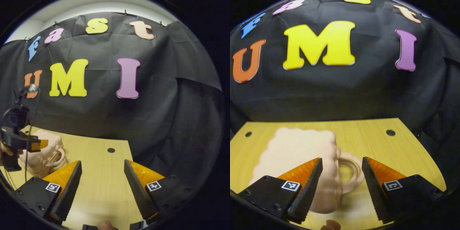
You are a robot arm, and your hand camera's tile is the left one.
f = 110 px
(1) I want to know how far pixel column 164, row 116 is from the camera. (in cm)
Solution: 82.4 cm
(2) What's the z-distance of pixel column 14, row 89 from the camera in cm?
Solution: 71.8 cm
(3) distance pixel column 164, row 116 and pixel column 67, row 150
(in cm)
Solution: 81.2 cm
(4) What's the difference between how far pixel column 77, row 129 is and how far pixel column 83, row 74 is from the camera in cm?
Solution: 12.3 cm
